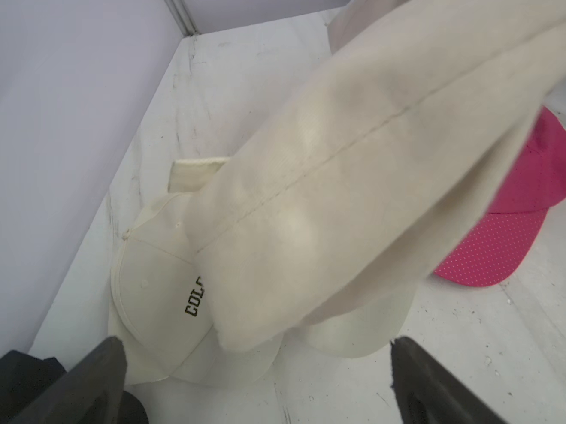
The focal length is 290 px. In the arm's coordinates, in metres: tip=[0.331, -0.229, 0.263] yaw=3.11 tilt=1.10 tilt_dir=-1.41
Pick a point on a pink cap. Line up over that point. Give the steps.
Pink cap: at (552, 164)
Where the gripper would land: (347, 385)
Offset right in the image ≈ 0.230 m
Offset up in the image ≈ 0.167 m
Image right, in the arm's axes = (cos(yaw), sin(yaw)) = (cos(3.11), sin(3.11)) = (-1.000, 0.032)
Image up, in the arm's axes = (-sin(yaw), cos(yaw)) = (-0.032, -1.000)
Move = offset right × image right + offset up × image up = 0.230 × (-1.000, 0.032) + 0.167 × (-0.032, -1.000) = (-0.235, -0.160) m
Goal = tip + move = (0.331, -0.229) + (-0.235, -0.160) = (0.096, -0.389) m
Length of the move = √((-0.235)² + (-0.160)²) = 0.284 m
Lined up before the move (within 0.02 m)? 0.284 ≥ 0.02, so no
